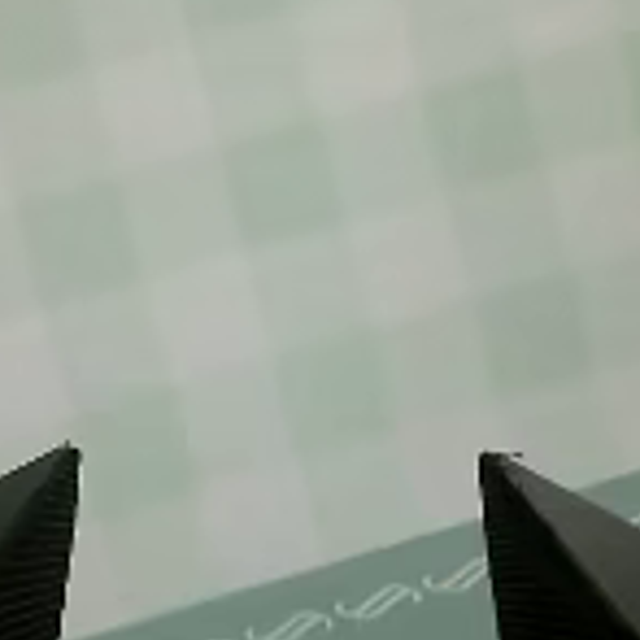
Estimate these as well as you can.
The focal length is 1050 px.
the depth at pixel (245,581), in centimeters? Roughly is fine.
Roughly 39 cm.
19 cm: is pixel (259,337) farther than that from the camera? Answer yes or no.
yes
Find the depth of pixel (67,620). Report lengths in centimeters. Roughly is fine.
Its depth is about 38 cm.
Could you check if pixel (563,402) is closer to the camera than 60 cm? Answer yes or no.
yes
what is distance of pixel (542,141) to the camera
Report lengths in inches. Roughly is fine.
Somewhere near 16 in.
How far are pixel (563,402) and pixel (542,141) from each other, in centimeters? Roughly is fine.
That's roughly 10 cm.
